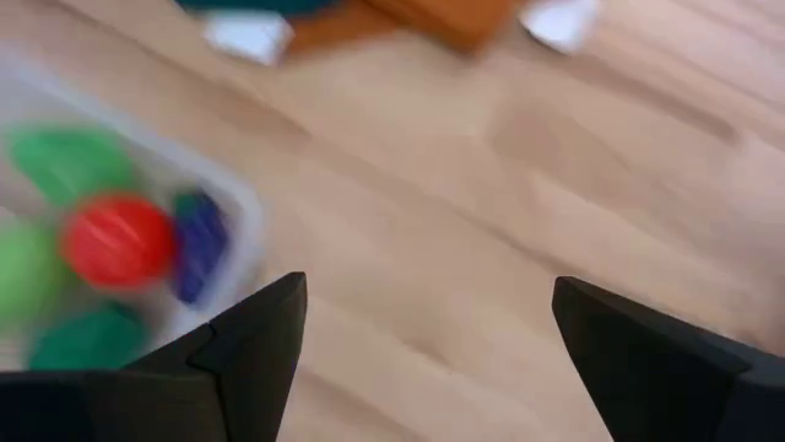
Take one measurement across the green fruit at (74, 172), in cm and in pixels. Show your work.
Real size: about 4.1 cm
Endpoints: (63, 126), (81, 199)
Size in pixels = sqrt((81 - 63)^2 + (199 - 126)^2) = 75 px
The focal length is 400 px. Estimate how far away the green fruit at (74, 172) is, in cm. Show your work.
Distance from the camera = focal length * real size / size in pixels = 400 * 4.1 / 75 = 21.9 cm
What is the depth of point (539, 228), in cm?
26.0
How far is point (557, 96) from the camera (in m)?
0.27
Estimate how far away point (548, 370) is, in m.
0.25
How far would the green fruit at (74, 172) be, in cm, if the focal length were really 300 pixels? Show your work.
Distance from the camera = focal length * real size / size in pixels = 300 * 4.1 / 75 = 16.4 cm
